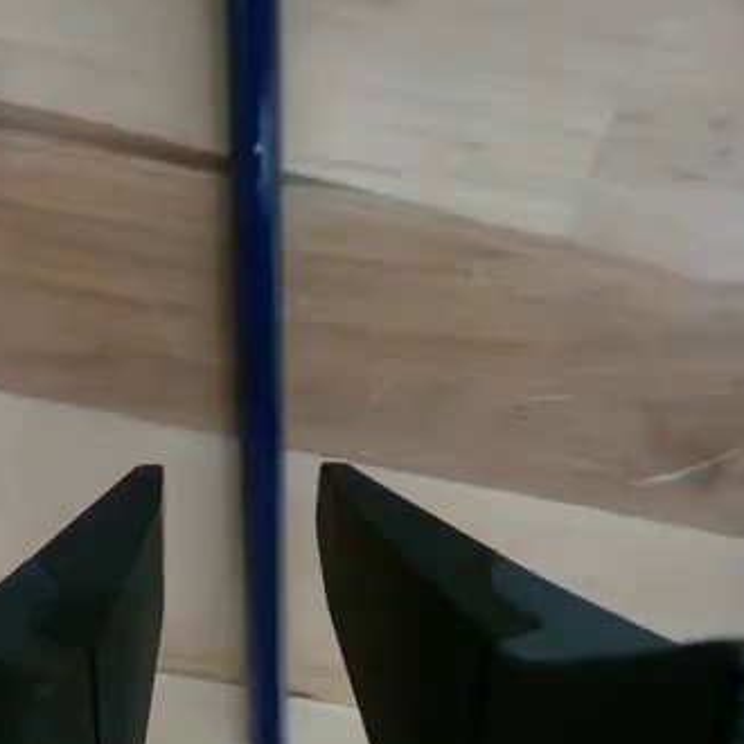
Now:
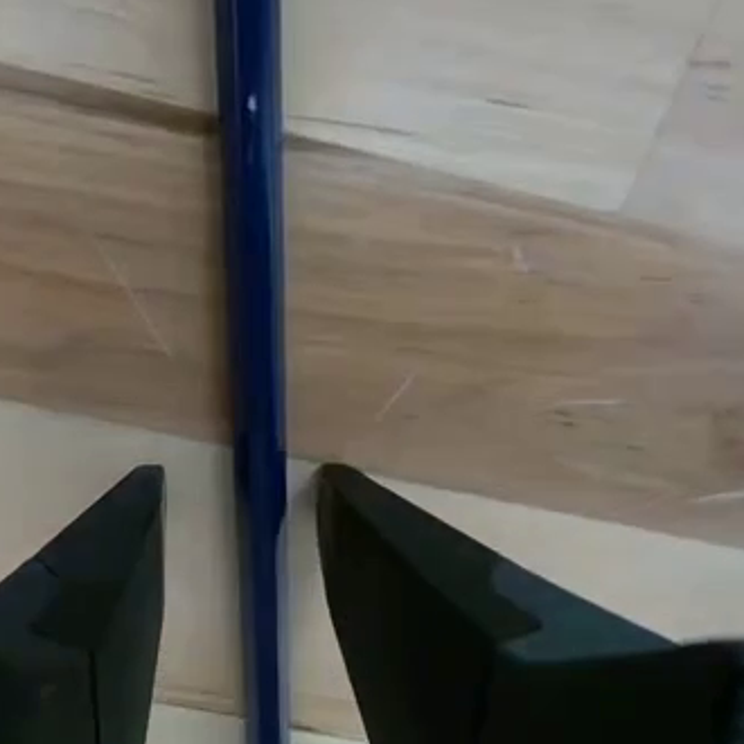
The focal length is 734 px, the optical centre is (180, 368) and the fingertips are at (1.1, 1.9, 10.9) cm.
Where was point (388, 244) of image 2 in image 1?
[370, 263]
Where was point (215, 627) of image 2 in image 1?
[219, 607]
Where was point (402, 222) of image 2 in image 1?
[381, 244]
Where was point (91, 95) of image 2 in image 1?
[124, 140]
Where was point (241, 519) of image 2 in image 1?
[245, 507]
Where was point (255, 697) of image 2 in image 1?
[257, 666]
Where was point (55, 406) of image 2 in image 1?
[86, 405]
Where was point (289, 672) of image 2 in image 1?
[288, 647]
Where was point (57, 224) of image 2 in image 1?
[92, 247]
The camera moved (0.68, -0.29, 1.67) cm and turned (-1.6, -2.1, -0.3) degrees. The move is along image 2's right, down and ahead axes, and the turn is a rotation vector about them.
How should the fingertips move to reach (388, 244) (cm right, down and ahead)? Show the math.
Same point in image 1: (370, 263)
Lens distortion: small, but the point shifts too little to triangulate reliably
Depth ≈ 10.0 cm
Right of the camera = (x - centre x) * depth / focal length = (388 - 180) * 10.0 / 734 = 2.8 cm
Down from the camera = (y - centre y) * depth / focal length = (244 - 368) * 10.0 / 734 = -1.7 cm
Offset = (right, down, depth) - fingertips = (2.8, -1.7, 10.0) - (1.1, 1.9, 10.9) = (1.7, -3.6, -0.9) cm
Between the fingers? no
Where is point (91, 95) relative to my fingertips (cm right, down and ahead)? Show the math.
Same point in image 1: (124, 140)
Lens distortion: small
With the camera's turn undone = (124, 140) rotated by (1.6, 2.1, 0.3) degrees = (152, 118)
Parallax in x = 152 - 91 = 61 px
Pixels from centre = 152 - 180 = -28 px
Depth = (focal length * move right - pixels from centre * move ahead) / parallax = (734 * 0.68 - (-28) * 1.67) / 61 = (499.12 - (-46.76)) / 61 = 545.88 / 61 = 8.9 cm
Right of the camera = (x - centre x) * depth / focal length = (91 - 180) * 8.9 / 734 = -1.1 cm
Down from the camera = (y - centre y) * depth / focal length = (95 - 368) * 8.9 / 734 = -3.3 cm
Offset = (right, down, depth) - fingertips = (-1.1, -3.3, 8.9) - (1.1, 1.9, 10.9) = (-2.2, -5.2, -2.0) cm
Between the fingers? no
